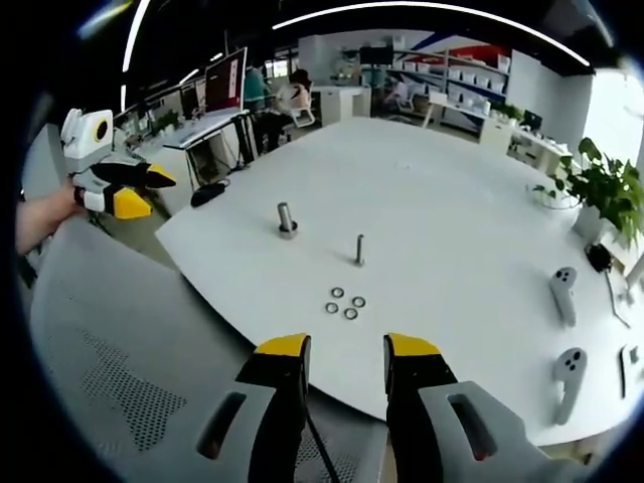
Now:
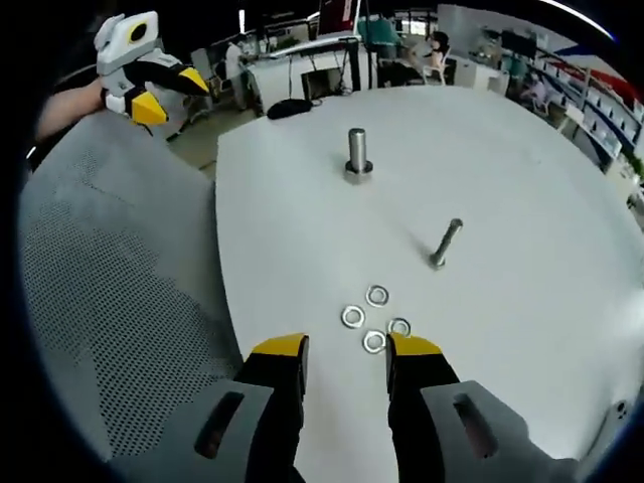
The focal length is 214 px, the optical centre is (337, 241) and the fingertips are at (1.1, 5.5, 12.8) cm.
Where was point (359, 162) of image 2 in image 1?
[288, 224]
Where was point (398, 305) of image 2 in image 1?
[351, 292]
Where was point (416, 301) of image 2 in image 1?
[359, 286]
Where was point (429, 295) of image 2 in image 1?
[364, 280]
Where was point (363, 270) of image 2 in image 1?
[317, 284]
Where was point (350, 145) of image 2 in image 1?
[280, 215]
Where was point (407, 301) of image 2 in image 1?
[354, 288]
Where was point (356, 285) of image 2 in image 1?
[322, 293]
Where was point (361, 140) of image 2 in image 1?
[286, 209]
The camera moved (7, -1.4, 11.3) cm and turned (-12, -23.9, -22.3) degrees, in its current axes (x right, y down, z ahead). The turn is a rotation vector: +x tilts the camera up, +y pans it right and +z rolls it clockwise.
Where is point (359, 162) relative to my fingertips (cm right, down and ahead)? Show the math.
Same point in image 1: (288, 224)
Lens distortion: small
Without the rotation = (288, 224) rotated by (12, 23.9, 22.3) degrees = (396, 177)
Disparity in x = 396 - 359 = 37 px
Pixels from centre = 396 - 337 = 59 px
Depth = (focal length · move right - pixels from centre · move ahead) / disparity = (214 · 7 - 59 · 11.3) / 37 = (1498 - 666.7) / 37 = 831.3 / 37 = 22.5 cm
Right of the camera ≈ 2.5 cm
Down from the camera ≈ -8.7 cm
From the fingertips = (right, down, depth) - fingertips = (2.5, -8.7, 22.5) - (1.1, 5.5, 12.8) = (1.4, -14.2, 9.7) cm
Would closing now pinch that exact spot? no
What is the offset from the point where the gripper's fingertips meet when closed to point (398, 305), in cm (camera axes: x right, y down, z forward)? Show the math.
Same point in image 1: (351, 292)
Lens distortion: small
Without the rotation = (351, 292) rotated by (12, 23.9, 22.3) degrees = (431, 269)
Disparity in y = 269 - 305 = -36 px
Pixels from centre = 269 - 241 = 28 px
Depth = (focal length · move down - pixels from centre · move ahead) / disparity = (214 · (-1.4) - 28 · 11.3) / (-36) = (-299.6 - 316.4) / (-36) = -616 / (-36) = 17.1 cm
Right of the camera ≈ 5.2 cm
Down from the camera ≈ 5.5 cm
From the fingertips = (right, down, depth) - fingertips = (5.2, 5.5, 17.1) - (1.1, 5.5, 12.8) = (4.1, 0.0, 4.3) cm
Would closing now pinch that exact spot? no
